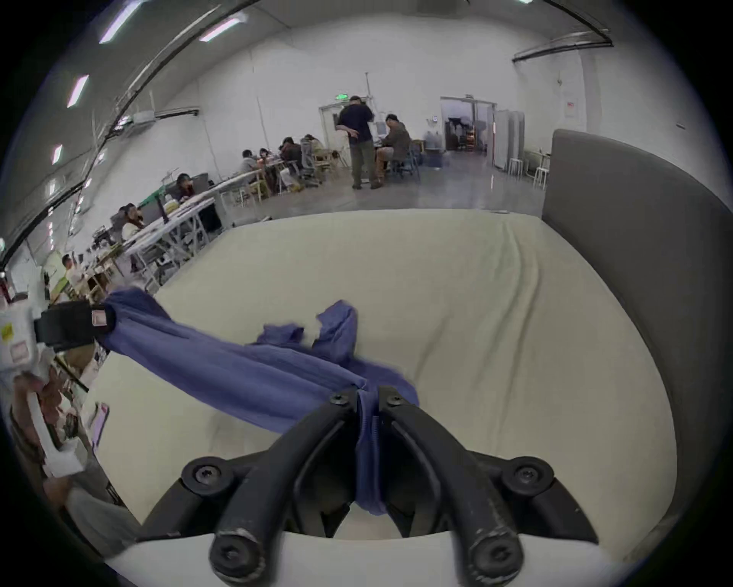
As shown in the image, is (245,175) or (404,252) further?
(245,175)

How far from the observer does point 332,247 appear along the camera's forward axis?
0.810 m

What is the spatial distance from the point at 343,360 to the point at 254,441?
0.770 ft

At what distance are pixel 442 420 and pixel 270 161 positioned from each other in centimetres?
522.3

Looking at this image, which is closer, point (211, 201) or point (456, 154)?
point (211, 201)

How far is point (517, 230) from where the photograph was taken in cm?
78.4

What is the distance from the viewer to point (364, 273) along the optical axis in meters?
0.647

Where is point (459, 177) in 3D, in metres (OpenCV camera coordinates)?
(1.996, -2.499, 3.973)

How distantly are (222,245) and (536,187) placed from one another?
575.9 centimetres

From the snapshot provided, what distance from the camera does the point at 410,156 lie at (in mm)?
3267

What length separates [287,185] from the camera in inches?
156.95

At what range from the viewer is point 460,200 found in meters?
2.777

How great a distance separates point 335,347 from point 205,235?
183.8 centimetres

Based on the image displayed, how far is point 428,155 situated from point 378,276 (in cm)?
567.7

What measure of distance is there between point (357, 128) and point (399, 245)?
307.6 cm

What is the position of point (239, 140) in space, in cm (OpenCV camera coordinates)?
(-431.2, -521.1, 531.6)

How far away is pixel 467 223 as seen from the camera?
0.863 meters

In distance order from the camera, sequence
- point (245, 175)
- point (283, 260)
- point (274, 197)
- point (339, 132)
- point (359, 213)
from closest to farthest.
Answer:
point (283, 260), point (359, 213), point (245, 175), point (274, 197), point (339, 132)

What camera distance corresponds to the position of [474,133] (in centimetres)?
523.3

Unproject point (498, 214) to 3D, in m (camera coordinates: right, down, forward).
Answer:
(0.679, -0.409, 0.936)

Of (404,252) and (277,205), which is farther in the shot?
(277,205)

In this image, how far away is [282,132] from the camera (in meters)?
5.256

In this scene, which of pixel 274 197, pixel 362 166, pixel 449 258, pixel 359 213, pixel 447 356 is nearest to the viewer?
pixel 447 356
